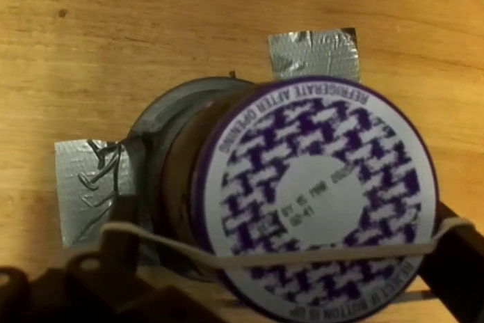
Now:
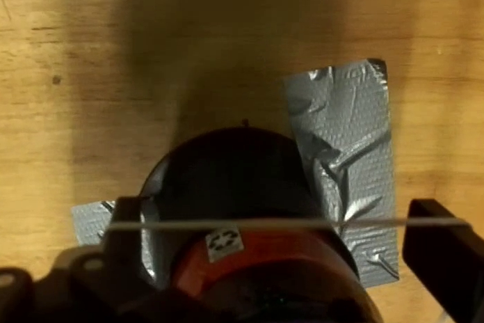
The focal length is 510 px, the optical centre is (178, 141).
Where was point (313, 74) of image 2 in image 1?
[294, 35]
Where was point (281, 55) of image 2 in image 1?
[266, 16]
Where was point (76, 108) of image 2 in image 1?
[77, 42]
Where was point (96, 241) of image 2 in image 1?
[75, 183]
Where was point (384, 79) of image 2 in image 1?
[354, 48]
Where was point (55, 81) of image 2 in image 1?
[61, 14]
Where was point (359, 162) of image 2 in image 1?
hidden
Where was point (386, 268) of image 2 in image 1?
hidden
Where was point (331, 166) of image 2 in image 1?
hidden
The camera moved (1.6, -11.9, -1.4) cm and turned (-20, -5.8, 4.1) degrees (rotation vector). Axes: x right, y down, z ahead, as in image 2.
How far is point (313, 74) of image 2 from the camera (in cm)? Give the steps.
Match in image 1: (294, 35)
Lens distortion: small
Without the rotation = (294, 35) rotated by (20, 5.8, -4.1) degrees = (357, -194)
Parallax in y = -194 - 74 = -268 px
Pixels from centre = -194 - 141 = -335 px
Depth = (focal length * move down - pixels from centre * move ahead) / parallax = (510 * (-11.9) - (-335) * (-1.4)) / (-268) = (-6069 - 469) / (-268) = -6538 / (-268) = 24.4 cm
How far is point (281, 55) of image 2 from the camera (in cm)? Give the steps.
Match in image 1: (266, 16)
Lens distortion: small
Without the rotation = (266, 16) rotated by (20, 5.8, -4.1) degrees = (323, -216)
Parallax in y = -216 - 55 = -271 px
Pixels from centre = -216 - 141 = -357 px
Depth = (focal length * move down - pixels from centre * move ahead) / parallax = (510 * (-11.9) - (-357) * (-1.4)) / (-271) = (-6069 - 499.8) / (-271) = -6568.8 / (-271) = 24.2 cm
